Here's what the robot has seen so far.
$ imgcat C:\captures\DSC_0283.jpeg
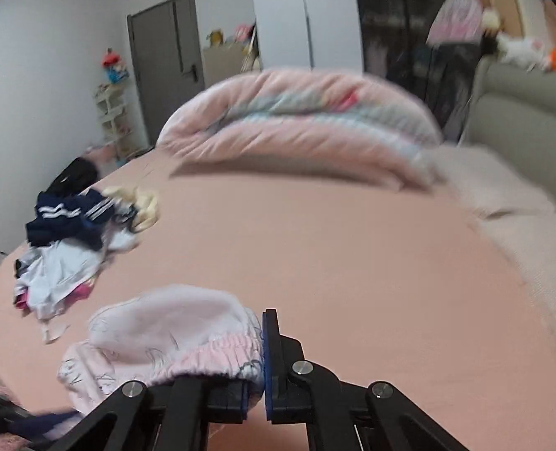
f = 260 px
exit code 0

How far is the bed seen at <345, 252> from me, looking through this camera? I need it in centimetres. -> About 45.6 cm
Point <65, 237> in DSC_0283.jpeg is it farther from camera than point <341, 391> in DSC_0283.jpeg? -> Yes
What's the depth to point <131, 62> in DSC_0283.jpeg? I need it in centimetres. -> About 188.6 cm
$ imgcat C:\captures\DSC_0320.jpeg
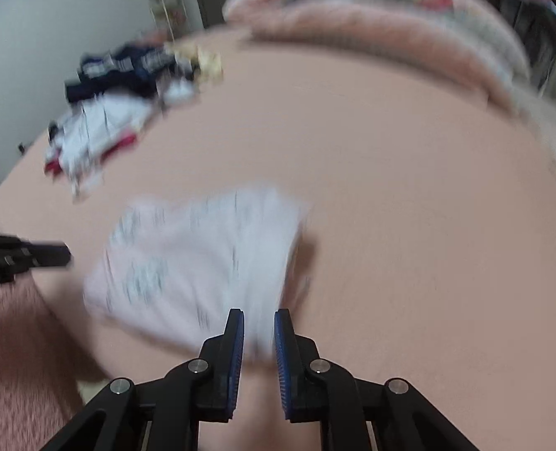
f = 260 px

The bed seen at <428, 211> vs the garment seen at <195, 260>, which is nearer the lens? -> The garment
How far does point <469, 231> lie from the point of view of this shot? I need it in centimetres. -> About 21.8 cm
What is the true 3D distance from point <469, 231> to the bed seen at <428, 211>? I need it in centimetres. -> About 5.4 cm
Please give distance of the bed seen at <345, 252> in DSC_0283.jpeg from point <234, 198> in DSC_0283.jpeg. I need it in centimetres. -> About 34.0 cm
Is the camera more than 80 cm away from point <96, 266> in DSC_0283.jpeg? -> No
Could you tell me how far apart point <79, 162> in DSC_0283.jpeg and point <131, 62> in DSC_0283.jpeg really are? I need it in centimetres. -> About 119.5 cm
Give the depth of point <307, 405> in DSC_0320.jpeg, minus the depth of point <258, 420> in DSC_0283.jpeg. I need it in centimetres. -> -17.0 cm
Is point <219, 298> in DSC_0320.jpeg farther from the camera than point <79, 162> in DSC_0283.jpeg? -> No
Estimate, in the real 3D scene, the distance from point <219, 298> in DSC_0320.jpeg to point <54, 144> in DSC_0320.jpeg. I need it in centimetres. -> About 54.1 cm
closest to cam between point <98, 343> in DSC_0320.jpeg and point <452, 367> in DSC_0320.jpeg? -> Point <452, 367> in DSC_0320.jpeg
